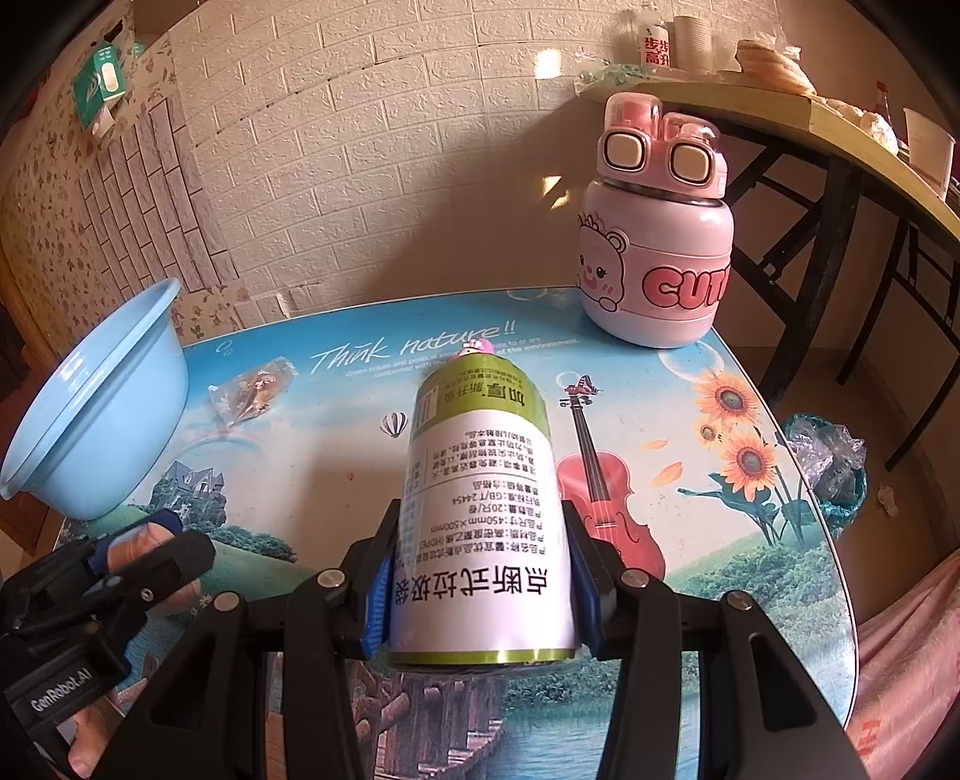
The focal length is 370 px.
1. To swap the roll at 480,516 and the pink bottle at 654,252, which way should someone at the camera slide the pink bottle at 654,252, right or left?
left
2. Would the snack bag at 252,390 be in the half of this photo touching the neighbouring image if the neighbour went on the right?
no
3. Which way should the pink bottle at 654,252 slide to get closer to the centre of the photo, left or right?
left
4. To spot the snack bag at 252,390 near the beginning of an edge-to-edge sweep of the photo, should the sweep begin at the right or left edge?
left
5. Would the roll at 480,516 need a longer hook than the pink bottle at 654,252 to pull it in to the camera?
no
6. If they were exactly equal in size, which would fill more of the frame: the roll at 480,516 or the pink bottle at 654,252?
the roll
